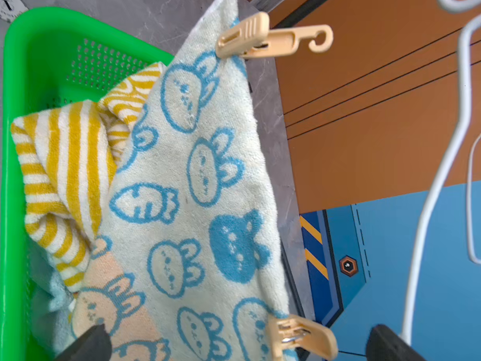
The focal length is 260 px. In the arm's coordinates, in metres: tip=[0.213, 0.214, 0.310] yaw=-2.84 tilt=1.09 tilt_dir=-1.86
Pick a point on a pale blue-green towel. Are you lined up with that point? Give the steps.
Pale blue-green towel: at (55, 285)
Spot straight below the gripper: (47, 311)
Error right in the image ≈ 0.000 m
Error up in the image ≈ 0.023 m
Image right, in the arm's axes = (cos(yaw), sin(yaw)) = (cos(-2.84), sin(-2.84)) = (-0.955, -0.297)
Image up, in the arm's axes = (-sin(yaw), cos(yaw)) = (0.297, -0.955)
Move = error right * image right + error up * image up = 0.000 * (-0.955, -0.297) + 0.023 * (0.297, -0.955) = (0.007, -0.022) m
New position = tip + move = (0.213, 0.214) + (0.007, -0.022) = (0.220, 0.192) m
Distance to move = sqrt(0.007^2 + (-0.022)^2) = 0.023 m
Lined up (within 0.02 m)? 0.023 >= 0.02, so no
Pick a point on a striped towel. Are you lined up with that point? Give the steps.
Striped towel: at (65, 171)
Spot straight below the gripper: (47, 311)
Error right in the image ≈ -0.033 m (measured parallel to the ground, though from here the point appears right of the landing spot)
Error up in the image ≈ 0.103 m
Image right, in the arm's axes = (cos(yaw), sin(yaw)) = (cos(-2.84), sin(-2.84)) = (-0.955, -0.297)
Image up, in the arm's axes = (-sin(yaw), cos(yaw)) = (0.297, -0.955)
Move = error right * image right + error up * image up = -0.033 * (-0.955, -0.297) + 0.103 * (0.297, -0.955) = (0.062, -0.089) m
New position = tip + move = (0.213, 0.214) + (0.062, -0.089) = (0.275, 0.125) m
Distance to move = sqrt(0.062^2 + (-0.089)^2) = 0.108 m
Lined up (within 0.02 m)? 0.108 >= 0.02, so no
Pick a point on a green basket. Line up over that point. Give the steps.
Green basket: at (12, 163)
Spot straight below the gripper: (47, 311)
Error right in the image ≈ -0.065 m
Error up in the image ≈ 0.106 m
Image right, in the arm's axes = (cos(yaw), sin(yaw)) = (cos(-2.84), sin(-2.84)) = (-0.955, -0.297)
Image up, in the arm's axes = (-sin(yaw), cos(yaw)) = (0.297, -0.955)
Move = error right * image right + error up * image up = -0.065 * (-0.955, -0.297) + 0.106 * (0.297, -0.955) = (0.094, -0.082) m
New position = tip + move = (0.213, 0.214) + (0.094, -0.082) = (0.307, 0.132) m
Distance to move = sqrt(0.094^2 + (-0.082)^2) = 0.125 m
Already lined up (within 0.02 m)? 0.125 >= 0.02, so no
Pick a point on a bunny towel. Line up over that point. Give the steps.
Bunny towel: at (196, 203)
Spot straight below the gripper: (47, 311)
Error right in the image ≈ 0.041 m
Error up in the image ≈ 0.077 m
Image right, in the arm's axes = (cos(yaw), sin(yaw)) = (cos(-2.84), sin(-2.84)) = (-0.955, -0.297)
Image up, in the arm's axes = (-sin(yaw), cos(yaw)) = (0.297, -0.955)
Move = error right * image right + error up * image up = 0.041 * (-0.955, -0.297) + 0.077 * (0.297, -0.955) = (-0.016, -0.086) m
New position = tip + move = (0.213, 0.214) + (-0.016, -0.086) = (0.197, 0.128) m
Distance to move = sqrt((-0.016)^2 + (-0.086)^2) = 0.087 m
Already lined up (within 0.02 m)? 0.087 >= 0.02, so no
